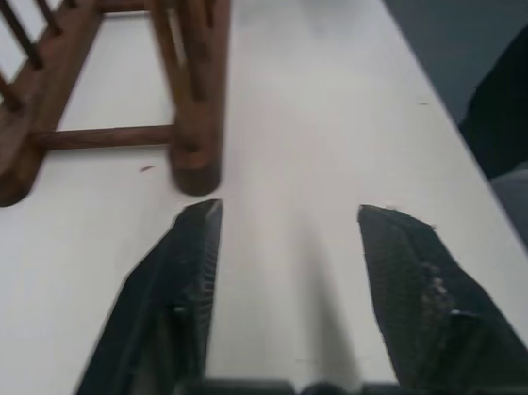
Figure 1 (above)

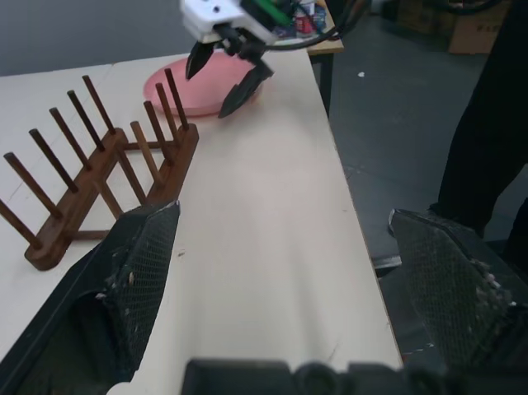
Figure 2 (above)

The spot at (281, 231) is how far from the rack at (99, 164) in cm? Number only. 22.7
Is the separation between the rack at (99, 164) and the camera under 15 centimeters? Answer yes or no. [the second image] No
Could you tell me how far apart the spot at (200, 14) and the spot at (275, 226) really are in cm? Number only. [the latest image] 21.4
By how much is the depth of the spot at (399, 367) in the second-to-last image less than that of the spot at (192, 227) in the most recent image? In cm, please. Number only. 23.5
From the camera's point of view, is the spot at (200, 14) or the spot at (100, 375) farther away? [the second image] spot at (200, 14)
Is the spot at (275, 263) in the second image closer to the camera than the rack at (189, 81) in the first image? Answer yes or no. No
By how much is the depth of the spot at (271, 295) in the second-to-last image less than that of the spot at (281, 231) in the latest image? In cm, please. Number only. 15.2
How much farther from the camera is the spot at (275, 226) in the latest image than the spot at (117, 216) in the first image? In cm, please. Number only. 13.3
